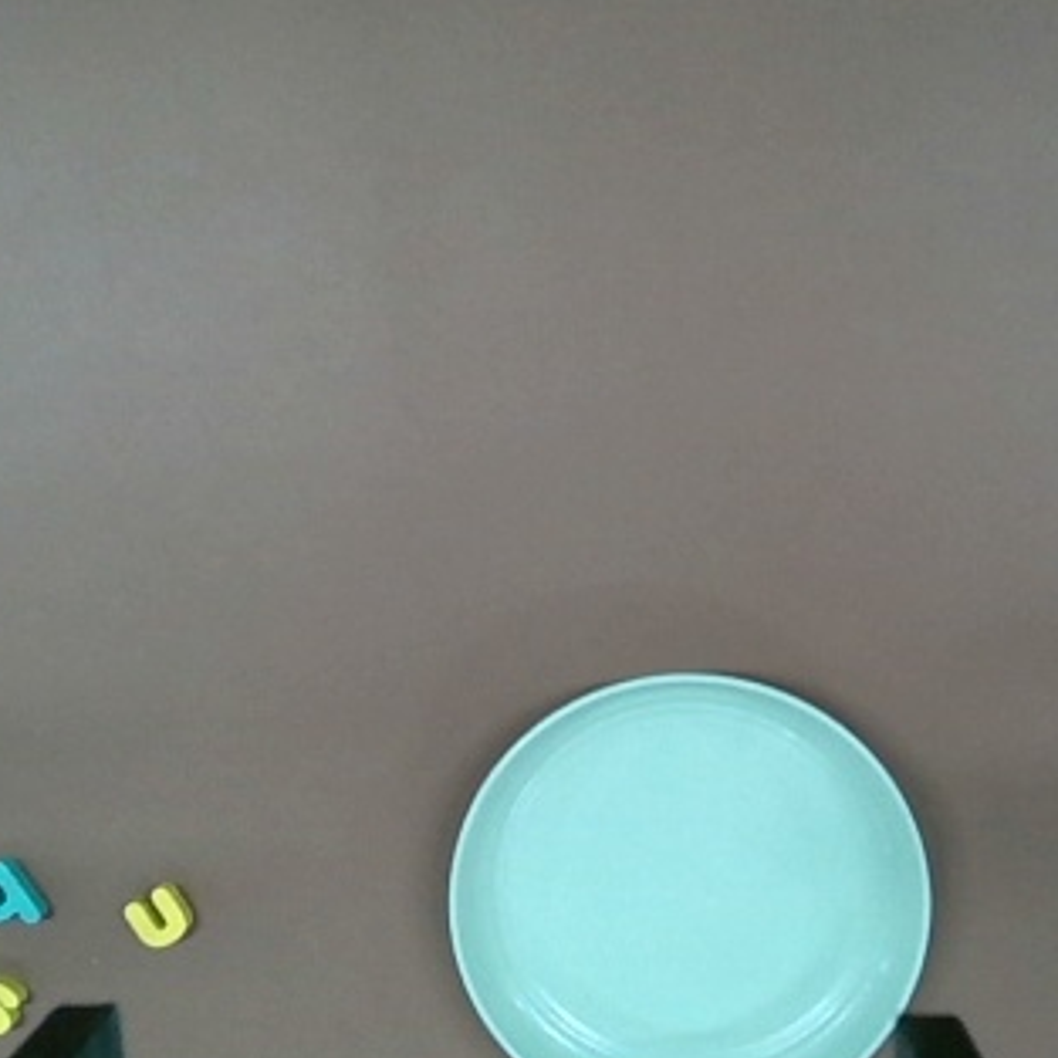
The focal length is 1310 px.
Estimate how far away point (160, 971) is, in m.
0.579
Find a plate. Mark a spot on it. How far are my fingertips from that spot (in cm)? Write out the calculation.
Where the fingertips would meet: at (520, 1042), depth ≈ 16.4 cm
Plate: at (691, 867), depth ≈ 55.8 cm
Ahead = object depth − fingertip depth = 55.8 − 16.4 = 39.4 cm
Right of the fingertips ≈ 4.7 cm
Down from the fingertips ≈ 6.8 cm
Total distance = √(ahead² + right² + down²) = √(39.4² + 4.7² + 6.8²) = 40.3 cm
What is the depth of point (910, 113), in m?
0.516
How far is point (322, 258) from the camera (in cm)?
53.3
